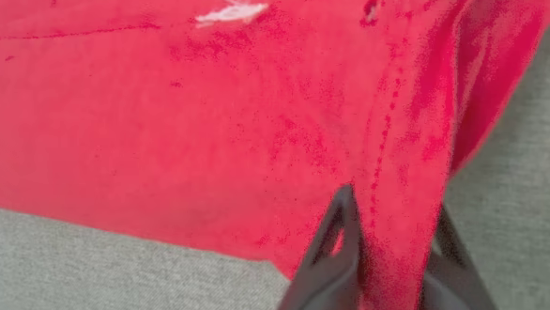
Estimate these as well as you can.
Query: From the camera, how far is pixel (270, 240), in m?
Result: 0.145 meters
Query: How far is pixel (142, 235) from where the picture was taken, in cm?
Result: 18.2 centimeters
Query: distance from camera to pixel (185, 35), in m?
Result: 0.152 meters
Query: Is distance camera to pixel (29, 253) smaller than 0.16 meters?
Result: No
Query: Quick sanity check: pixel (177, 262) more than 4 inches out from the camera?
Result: Yes
